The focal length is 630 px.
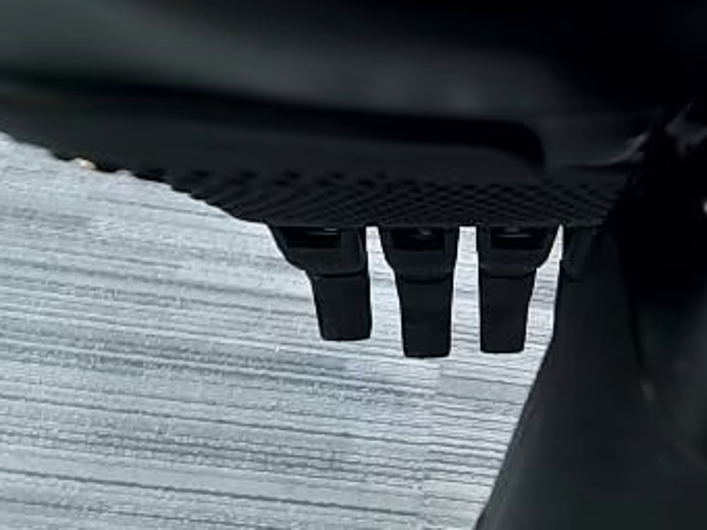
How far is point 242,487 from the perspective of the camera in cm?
63.1

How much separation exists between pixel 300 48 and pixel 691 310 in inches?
1.67

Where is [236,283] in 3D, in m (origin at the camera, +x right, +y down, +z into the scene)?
(-0.117, 0.020, 0.695)

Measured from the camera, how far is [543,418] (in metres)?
0.078

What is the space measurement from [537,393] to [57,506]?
0.669 metres

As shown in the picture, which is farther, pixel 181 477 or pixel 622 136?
pixel 181 477

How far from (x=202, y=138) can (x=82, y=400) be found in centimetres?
68.0

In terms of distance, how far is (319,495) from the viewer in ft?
2.029

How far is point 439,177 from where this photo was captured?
67mm

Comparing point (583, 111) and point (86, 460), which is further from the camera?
point (86, 460)

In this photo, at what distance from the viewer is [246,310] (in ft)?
2.245

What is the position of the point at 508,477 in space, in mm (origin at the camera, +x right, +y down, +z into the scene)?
(23, 32, 91)

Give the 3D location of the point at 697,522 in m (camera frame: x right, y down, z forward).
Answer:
(0.036, 0.027, 0.060)

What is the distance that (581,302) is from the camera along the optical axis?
2.78 inches

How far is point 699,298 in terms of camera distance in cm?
5.5

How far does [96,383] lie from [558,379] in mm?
673

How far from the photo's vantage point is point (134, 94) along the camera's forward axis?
0.058 metres

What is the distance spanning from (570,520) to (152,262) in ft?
2.250

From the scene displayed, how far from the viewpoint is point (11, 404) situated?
687mm

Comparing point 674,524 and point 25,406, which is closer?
point 674,524

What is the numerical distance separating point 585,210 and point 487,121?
25 mm
